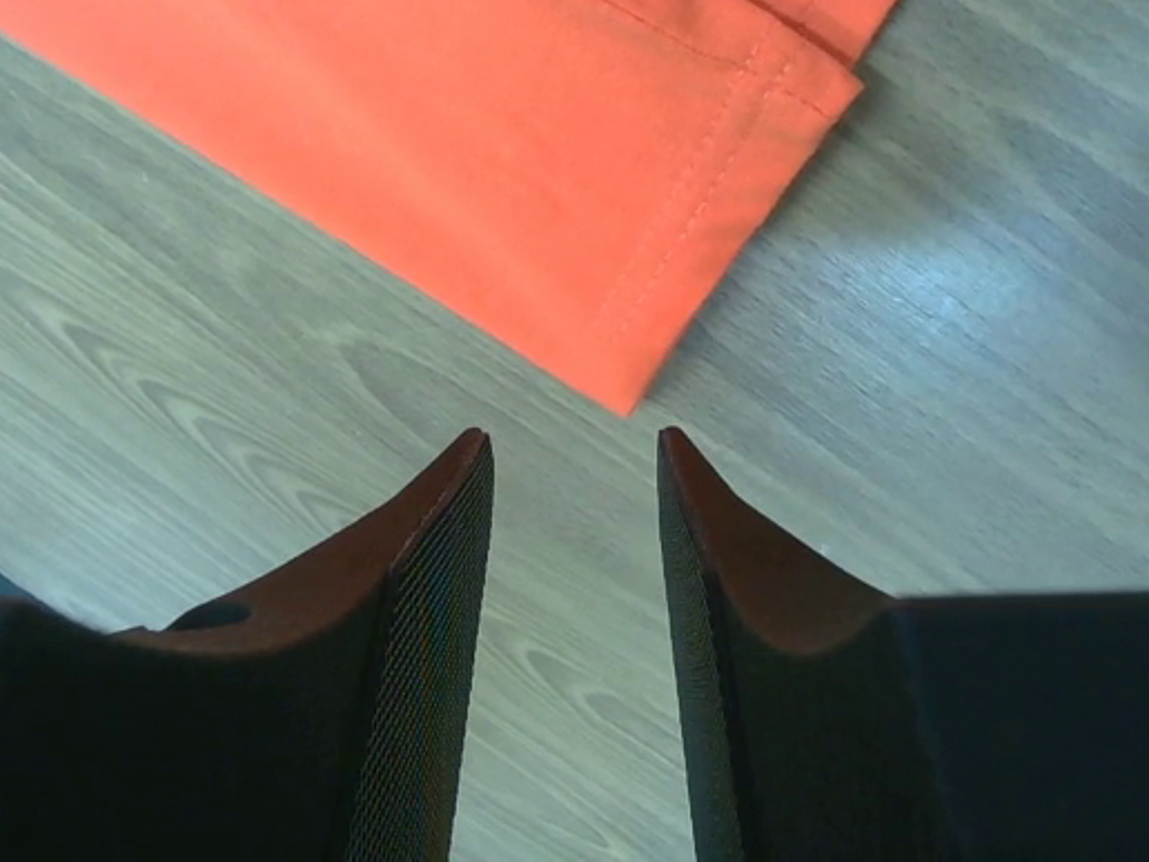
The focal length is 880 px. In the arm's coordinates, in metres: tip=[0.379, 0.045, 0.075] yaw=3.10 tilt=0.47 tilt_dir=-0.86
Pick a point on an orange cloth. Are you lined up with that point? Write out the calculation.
Orange cloth: at (533, 38)
Going straight down, the gripper lands at: (658, 304)
Offset right in the picture ~ -0.026 m
Offset up in the picture ~ 0.055 m
Picture right, in the arm's axes = (cos(yaw), sin(yaw)) = (cos(3.10), sin(3.10)) = (-0.999, 0.042)
Picture up, in the arm's axes = (-sin(yaw), cos(yaw)) = (-0.042, -0.999)
Move = offset right * picture right + offset up * picture up = -0.026 * (-0.999, 0.042) + 0.055 * (-0.042, -0.999) = (0.024, -0.056) m
Goal = tip + move = (0.379, 0.045) + (0.024, -0.056) = (0.403, -0.011) m
Distance to move = sqrt(0.024**2 + (-0.056)**2) = 0.061 m
Lined up (within 0.02 m)? 0.061 >= 0.02, so no
